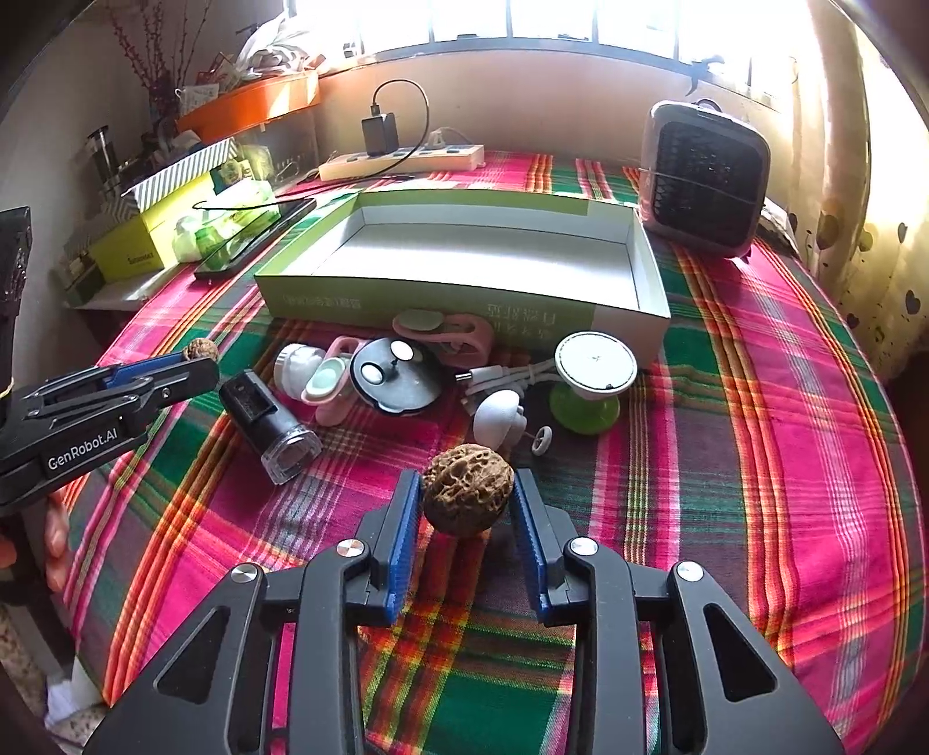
Is pulling the small fan @ (706,178) to the left in the photo a way to move it away from the black cylinder @ (270,424)? Format: JSON
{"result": "no"}

If a finger tracing straight across the picture must touch the black cylinder @ (270,424) before the small fan @ (706,178), does it start from the left or right? Format: JSON
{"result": "left"}

